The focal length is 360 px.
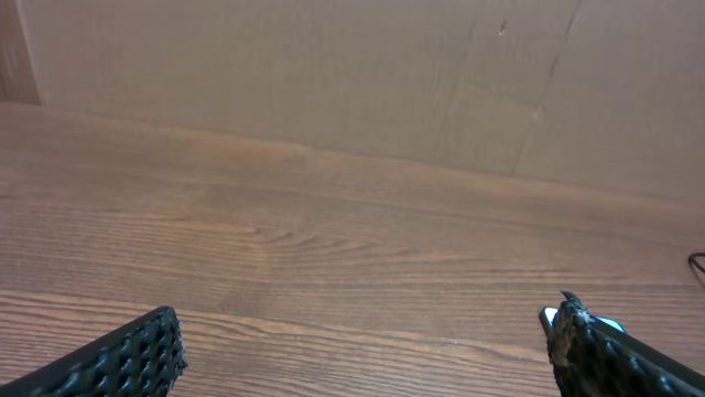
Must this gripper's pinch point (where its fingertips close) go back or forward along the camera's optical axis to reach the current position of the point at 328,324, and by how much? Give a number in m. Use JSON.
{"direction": "forward", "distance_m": 0.204}

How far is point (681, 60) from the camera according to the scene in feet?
1.795

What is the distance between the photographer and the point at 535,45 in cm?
54.0

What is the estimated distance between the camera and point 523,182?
619 mm

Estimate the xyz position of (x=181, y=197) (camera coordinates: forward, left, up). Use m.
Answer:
(0.423, 0.204, 0.003)

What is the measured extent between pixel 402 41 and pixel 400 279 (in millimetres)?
365

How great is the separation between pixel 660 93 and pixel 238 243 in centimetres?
68.1

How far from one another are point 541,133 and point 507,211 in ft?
0.585

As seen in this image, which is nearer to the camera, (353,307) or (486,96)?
(353,307)

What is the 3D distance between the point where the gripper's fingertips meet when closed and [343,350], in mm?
204

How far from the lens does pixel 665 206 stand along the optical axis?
62.7 centimetres

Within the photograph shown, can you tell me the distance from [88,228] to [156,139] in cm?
23.1

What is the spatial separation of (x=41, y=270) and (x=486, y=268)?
1.393ft

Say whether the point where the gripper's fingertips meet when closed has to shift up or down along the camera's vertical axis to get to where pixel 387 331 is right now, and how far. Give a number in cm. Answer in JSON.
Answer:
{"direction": "down", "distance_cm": 7.7}

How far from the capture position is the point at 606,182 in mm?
643

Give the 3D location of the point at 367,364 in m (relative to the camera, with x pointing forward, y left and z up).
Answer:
(0.273, -0.011, -0.126)

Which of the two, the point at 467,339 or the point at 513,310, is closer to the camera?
the point at 467,339

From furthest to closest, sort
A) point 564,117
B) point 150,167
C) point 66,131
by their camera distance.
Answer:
point 564,117
point 66,131
point 150,167

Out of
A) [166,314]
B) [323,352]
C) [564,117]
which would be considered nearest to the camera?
[166,314]

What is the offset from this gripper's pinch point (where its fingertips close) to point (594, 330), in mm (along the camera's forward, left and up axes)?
(-18, -53, 5)

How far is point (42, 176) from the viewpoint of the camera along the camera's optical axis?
417mm

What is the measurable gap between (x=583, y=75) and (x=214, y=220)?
58.4 cm

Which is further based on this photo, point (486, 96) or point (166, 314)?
point (486, 96)

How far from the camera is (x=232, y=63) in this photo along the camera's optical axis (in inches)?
21.68

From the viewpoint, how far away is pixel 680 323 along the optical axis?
14.50 inches

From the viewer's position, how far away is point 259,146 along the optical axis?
583mm

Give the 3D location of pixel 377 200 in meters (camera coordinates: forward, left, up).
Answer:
(0.492, -0.033, 0.000)
